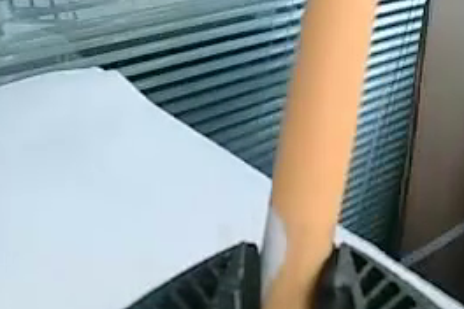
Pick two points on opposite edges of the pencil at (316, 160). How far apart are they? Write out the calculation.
Physical size ≈ 1.3 cm
Edges: (279, 153), (348, 166)
Size in the image = √((348 - 279)² + (166 - 153)²) = 70 px
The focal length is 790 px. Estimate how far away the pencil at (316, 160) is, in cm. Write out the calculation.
Distance = focal length · physical size / size in the image = 790 · 1.3 / 70 = 14.7 cm
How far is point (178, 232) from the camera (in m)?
0.597
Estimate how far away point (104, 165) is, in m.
0.659
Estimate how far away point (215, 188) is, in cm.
65.3
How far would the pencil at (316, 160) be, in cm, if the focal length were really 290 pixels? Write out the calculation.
Distance = focal length · physical size / size in the image = 290 · 1.3 / 70 = 5.4 cm
